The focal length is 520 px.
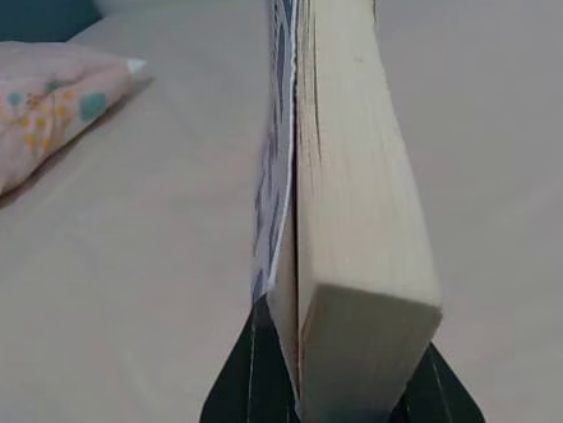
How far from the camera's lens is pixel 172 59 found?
34.11 inches

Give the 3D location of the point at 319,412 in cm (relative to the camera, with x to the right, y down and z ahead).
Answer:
(0.5, 2.7, 7.0)

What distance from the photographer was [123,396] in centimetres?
37.6

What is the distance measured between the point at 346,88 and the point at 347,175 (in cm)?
2.0

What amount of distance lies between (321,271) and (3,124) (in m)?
0.685

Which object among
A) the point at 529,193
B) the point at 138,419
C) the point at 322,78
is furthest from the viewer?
the point at 529,193

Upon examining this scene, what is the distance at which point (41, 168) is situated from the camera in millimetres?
713

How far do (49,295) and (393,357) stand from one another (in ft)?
1.616

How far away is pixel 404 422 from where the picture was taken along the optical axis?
0.068 m

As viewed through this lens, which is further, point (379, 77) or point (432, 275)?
point (379, 77)

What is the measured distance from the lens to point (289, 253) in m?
0.075

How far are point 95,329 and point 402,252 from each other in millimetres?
425

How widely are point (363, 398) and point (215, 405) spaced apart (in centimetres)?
2.0

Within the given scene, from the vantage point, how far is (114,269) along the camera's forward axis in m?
0.493

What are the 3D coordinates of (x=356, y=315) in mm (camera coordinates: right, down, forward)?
(9, 12, 61)

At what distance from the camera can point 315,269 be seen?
0.199 feet

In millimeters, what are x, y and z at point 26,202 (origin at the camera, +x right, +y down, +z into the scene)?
(-324, -11, 650)

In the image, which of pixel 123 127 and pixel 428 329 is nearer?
pixel 428 329

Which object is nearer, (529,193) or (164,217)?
(529,193)

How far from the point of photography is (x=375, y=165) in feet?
0.240

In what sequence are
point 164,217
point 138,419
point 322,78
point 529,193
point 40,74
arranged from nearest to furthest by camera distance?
point 322,78, point 138,419, point 529,193, point 164,217, point 40,74

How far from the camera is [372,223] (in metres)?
0.066

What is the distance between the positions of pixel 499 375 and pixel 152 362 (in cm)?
24.5
